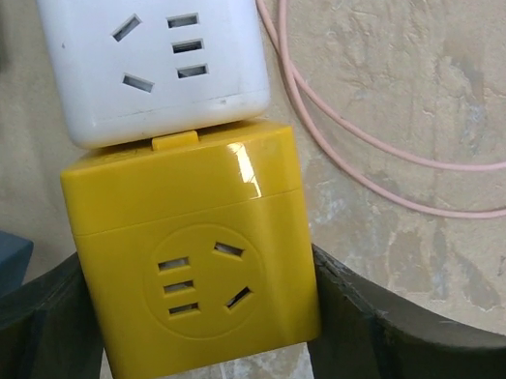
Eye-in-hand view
For the yellow cube, the width is 5.4 centimeters.
Taking depth into account, the white plug at column 148, row 14 and the yellow cube at column 185, row 201 are 4.5 centimeters apart.
The range from the camera to the yellow cube is 9.8 centimeters.
